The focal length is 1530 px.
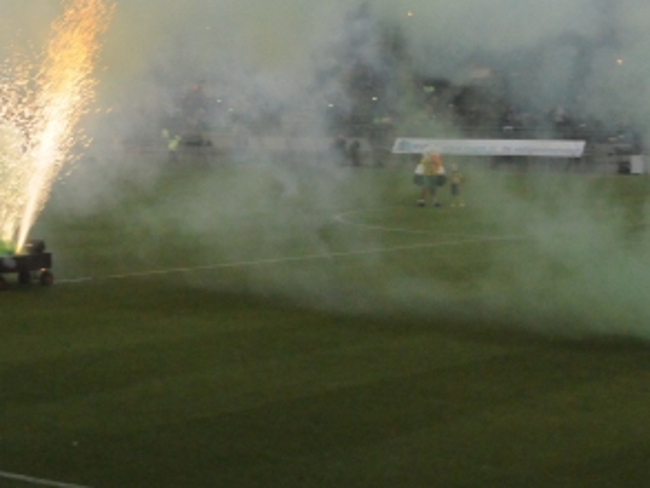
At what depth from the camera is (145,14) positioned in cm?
1849

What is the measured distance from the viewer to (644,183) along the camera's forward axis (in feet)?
99.5

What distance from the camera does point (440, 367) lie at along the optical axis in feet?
44.0

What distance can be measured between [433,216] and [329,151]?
22.2 feet

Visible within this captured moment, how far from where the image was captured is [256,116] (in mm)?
32885

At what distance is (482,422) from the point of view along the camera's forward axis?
36.6 feet

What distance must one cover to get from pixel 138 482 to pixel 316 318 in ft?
22.5

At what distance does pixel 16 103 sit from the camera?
804 inches

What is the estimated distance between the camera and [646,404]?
11.7 meters

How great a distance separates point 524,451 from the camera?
1026 cm

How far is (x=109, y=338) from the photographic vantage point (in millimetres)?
15231

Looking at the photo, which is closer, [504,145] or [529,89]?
[529,89]

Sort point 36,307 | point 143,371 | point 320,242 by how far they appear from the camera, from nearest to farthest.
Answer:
point 143,371
point 36,307
point 320,242

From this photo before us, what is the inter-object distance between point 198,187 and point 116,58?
14.0 m

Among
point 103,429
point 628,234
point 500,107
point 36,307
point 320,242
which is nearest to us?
point 103,429

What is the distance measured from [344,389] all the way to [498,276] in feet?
25.9

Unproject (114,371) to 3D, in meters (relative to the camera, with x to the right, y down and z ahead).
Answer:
(-1.81, 1.09, 13.44)

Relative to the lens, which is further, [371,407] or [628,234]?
[628,234]

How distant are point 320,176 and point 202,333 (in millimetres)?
20156

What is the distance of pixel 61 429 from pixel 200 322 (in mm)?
5004

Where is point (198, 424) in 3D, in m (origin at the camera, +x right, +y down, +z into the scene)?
(-0.91, 1.30, 11.27)

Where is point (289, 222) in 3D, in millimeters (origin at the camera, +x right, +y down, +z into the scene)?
(-653, -399, 28500)

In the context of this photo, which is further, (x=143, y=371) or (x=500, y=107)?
(x=500, y=107)
